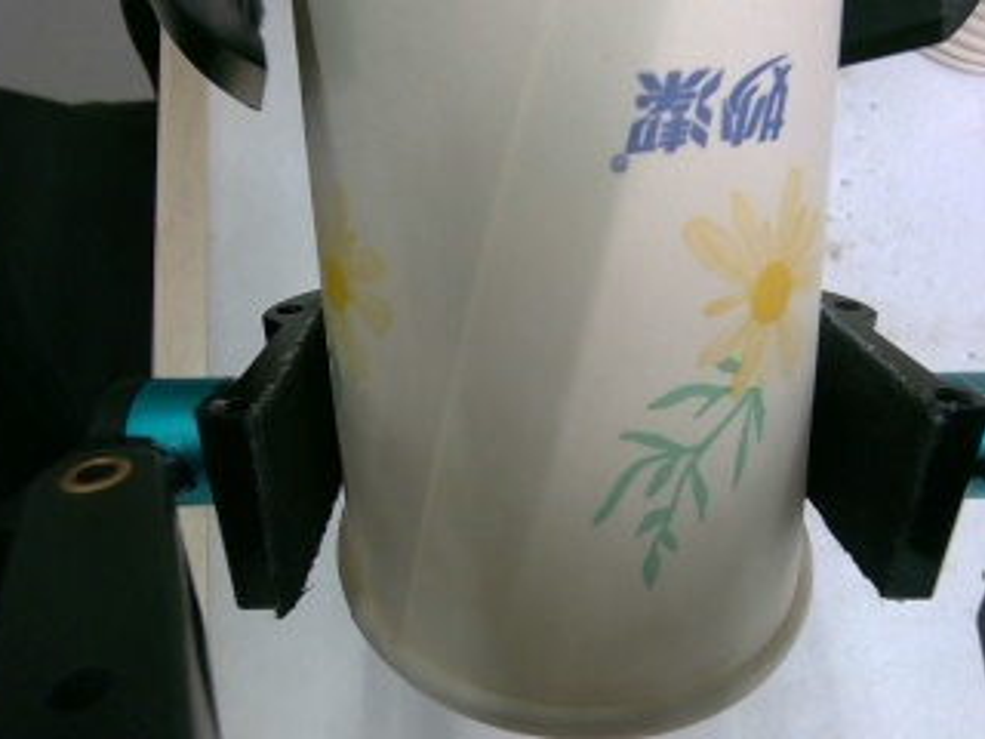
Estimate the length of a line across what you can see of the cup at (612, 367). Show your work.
Real span ≈ 6.0 cm
Opposite edges: (333, 367), (814, 367)
Span in pixels = 814 − 333 = 481 px
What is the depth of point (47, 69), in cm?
91.1
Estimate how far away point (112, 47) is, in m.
0.936
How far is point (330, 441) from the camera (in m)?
0.097
